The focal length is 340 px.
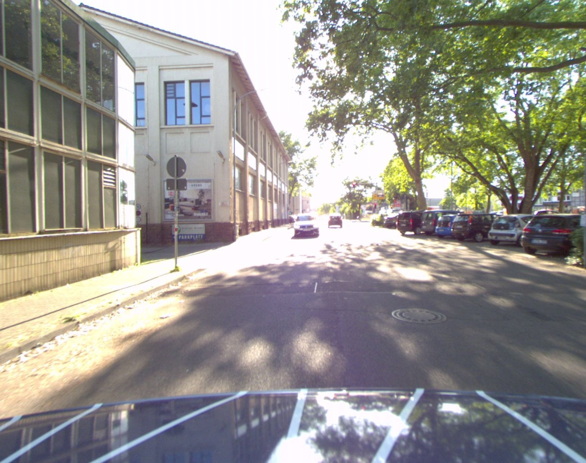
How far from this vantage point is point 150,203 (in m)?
20.9

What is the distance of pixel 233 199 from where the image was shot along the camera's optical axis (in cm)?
2110

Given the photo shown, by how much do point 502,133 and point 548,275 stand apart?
96.8 ft

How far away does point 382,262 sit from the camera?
12.6 metres

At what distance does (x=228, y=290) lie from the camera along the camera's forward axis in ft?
27.0

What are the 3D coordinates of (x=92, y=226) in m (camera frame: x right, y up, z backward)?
(-5.22, 0.15, -9.14)

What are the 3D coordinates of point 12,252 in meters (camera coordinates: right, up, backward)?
(-5.04, -0.36, -6.39)

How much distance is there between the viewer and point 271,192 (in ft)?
132

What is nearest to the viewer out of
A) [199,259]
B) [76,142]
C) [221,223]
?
[76,142]

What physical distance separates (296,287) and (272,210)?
31.6m

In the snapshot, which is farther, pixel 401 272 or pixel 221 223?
pixel 221 223

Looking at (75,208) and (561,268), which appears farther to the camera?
(561,268)

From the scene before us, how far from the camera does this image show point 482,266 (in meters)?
11.8

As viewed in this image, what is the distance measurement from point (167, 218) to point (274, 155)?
984 inches

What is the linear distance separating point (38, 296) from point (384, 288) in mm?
7262

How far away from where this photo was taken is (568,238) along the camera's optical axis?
1106cm

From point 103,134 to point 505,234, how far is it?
1610 centimetres

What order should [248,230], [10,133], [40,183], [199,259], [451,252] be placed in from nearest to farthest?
1. [10,133]
2. [40,183]
3. [199,259]
4. [451,252]
5. [248,230]

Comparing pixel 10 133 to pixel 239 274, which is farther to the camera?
pixel 239 274

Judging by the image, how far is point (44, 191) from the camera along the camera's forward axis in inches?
286

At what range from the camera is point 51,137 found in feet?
24.5

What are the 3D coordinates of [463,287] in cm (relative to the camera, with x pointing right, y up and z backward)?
(426, -137, -842)

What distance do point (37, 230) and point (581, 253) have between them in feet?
44.5
